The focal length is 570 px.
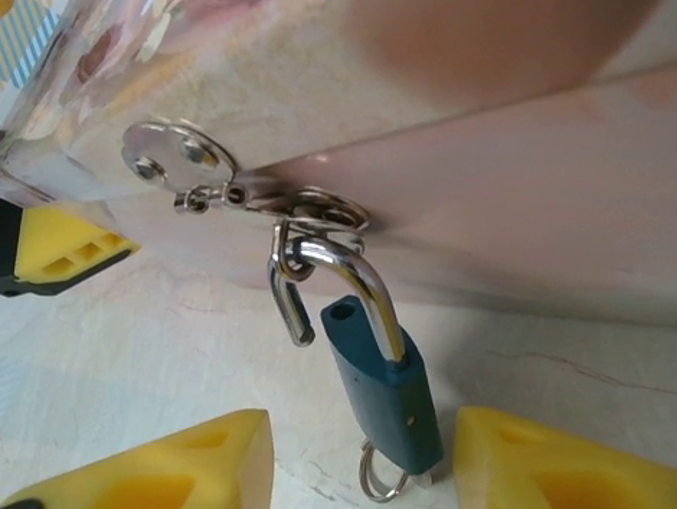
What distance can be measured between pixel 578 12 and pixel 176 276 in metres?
0.23

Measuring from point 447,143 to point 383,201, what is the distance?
0.02 meters

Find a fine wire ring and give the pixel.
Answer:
(379, 470)

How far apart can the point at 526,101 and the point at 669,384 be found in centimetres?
6.5

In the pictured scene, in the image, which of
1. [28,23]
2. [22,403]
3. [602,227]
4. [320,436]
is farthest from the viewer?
[28,23]

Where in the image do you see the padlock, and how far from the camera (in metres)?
(382, 379), 0.089 metres

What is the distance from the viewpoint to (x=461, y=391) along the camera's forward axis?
0.12 meters

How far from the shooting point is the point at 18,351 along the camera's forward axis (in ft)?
1.32

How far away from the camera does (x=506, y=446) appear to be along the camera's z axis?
0.07 m

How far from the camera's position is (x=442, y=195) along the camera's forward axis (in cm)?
7.1

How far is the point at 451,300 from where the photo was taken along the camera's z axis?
0.407 ft

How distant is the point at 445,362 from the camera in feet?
0.41

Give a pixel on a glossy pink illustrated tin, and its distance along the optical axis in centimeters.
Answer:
[548,163], 5.6 centimeters

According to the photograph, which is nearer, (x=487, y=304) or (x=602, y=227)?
(x=602, y=227)

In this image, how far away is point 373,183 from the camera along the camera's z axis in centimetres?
7.5

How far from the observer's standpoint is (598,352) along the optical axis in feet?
0.33

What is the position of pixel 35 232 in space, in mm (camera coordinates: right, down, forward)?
(-105, -8, 198)

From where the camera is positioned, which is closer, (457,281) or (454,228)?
(454,228)

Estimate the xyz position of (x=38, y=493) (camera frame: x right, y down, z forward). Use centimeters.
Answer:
(-3.5, 2.8, 6.7)

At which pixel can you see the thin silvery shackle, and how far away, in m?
(363,279), 0.082 m

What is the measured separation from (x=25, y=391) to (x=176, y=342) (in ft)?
0.60
